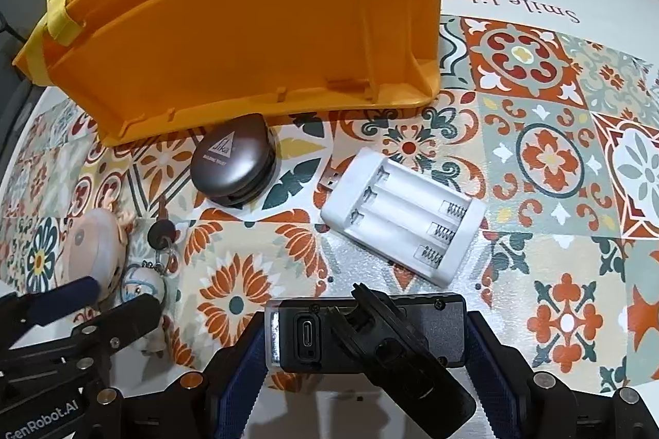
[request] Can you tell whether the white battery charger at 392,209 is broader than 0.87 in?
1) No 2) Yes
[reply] 2
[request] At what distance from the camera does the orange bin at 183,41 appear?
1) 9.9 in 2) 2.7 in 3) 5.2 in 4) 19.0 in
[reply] 3
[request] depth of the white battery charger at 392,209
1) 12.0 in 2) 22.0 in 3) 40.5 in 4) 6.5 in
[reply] 4
